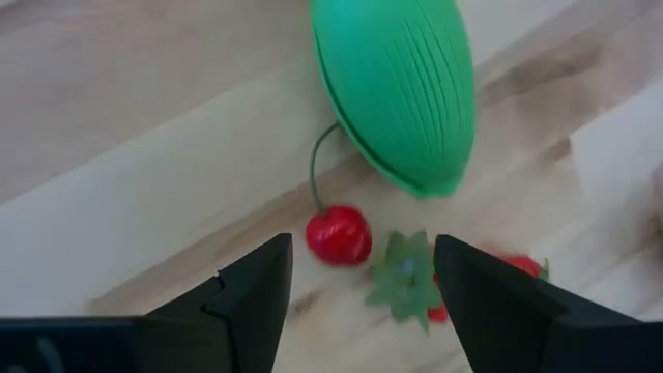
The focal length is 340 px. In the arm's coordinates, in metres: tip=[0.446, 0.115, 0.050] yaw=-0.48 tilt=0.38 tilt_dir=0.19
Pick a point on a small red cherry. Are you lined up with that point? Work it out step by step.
Small red cherry: at (339, 235)
Spot straight below the gripper: (348, 236)
Error right in the image ≈ -0.004 m
Error up in the image ≈ 0.000 m
Image right, in the arm's axes = (cos(yaw), sin(yaw)) = (cos(-0.48), sin(-0.48)) = (0.887, -0.462)
Image up, in the arm's axes = (-sin(yaw), cos(yaw)) = (0.462, 0.887)
Move = error right * image right + error up * image up = -0.004 * (0.887, -0.462) + 0.000 * (0.462, 0.887) = (-0.004, 0.002) m
Goal = tip + move = (0.446, 0.115) + (-0.004, 0.002) = (0.442, 0.117) m
Distance to move = sqrt((-0.004)^2 + 0.002^2) = 0.004 m
Lined up (within 0.02 m)? 0.004 < 0.02, so yes
